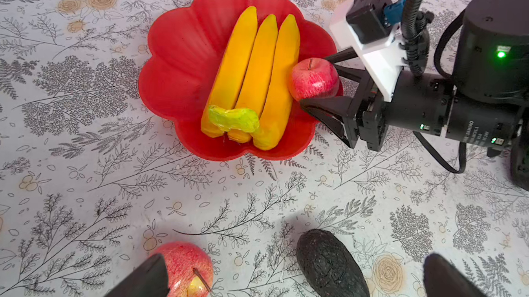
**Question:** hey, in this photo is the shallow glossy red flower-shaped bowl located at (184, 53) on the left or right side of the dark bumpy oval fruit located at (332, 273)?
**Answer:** left

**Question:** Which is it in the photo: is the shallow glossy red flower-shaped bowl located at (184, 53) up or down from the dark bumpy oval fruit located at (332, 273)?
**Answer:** up

